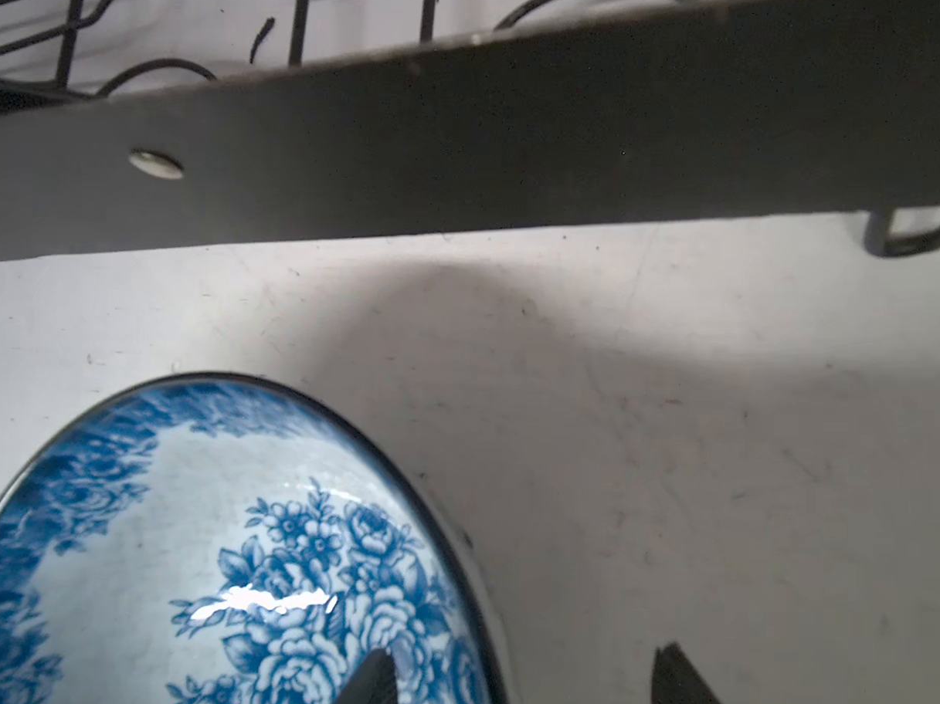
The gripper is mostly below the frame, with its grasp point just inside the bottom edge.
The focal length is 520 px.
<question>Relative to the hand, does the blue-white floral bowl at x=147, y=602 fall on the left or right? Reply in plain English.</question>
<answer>From the hand's current position, the blue-white floral bowl at x=147, y=602 is to the left.</answer>
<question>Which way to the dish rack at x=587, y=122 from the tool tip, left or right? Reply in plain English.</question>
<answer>To bring the tool in line with the dish rack at x=587, y=122, nudge it right.</answer>
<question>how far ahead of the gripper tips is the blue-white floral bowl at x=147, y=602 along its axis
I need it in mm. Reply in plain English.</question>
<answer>The along-axis distance from the fingertips to the blue-white floral bowl at x=147, y=602 works out to 28 millimeters.</answer>
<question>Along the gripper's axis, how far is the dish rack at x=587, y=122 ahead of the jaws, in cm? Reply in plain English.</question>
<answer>The axial distance from the jaws to the dish rack at x=587, y=122 is 1.9 centimeters.</answer>
